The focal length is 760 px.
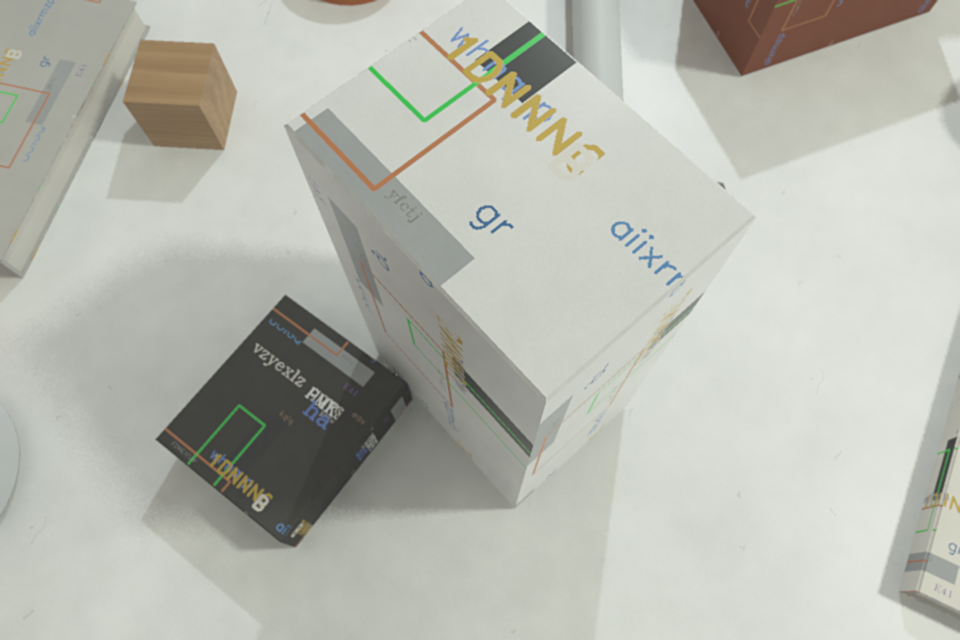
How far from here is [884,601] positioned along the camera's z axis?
0.31 metres

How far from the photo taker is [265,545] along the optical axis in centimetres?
31.7

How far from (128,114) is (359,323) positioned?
174 mm

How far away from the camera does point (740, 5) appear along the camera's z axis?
380 mm

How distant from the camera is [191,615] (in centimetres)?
30.8

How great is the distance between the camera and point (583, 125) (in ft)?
0.60

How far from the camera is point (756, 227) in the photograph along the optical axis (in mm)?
370

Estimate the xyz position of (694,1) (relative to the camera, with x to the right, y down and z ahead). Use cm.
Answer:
(11.9, -17.7, 41.9)

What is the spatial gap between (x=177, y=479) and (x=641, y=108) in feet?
0.95

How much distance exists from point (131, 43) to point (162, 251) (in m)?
0.13

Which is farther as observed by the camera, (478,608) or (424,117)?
(478,608)

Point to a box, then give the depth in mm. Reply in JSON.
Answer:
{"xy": [511, 234], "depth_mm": 172}

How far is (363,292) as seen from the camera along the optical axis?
0.851 feet

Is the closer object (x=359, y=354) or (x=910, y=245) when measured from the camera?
(x=359, y=354)

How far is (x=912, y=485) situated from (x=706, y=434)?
89mm

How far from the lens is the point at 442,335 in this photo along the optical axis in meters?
0.20

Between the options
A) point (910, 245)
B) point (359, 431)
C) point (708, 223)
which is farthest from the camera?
point (910, 245)

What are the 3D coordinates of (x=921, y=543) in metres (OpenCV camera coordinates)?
(0.180, 0.091, 0.309)
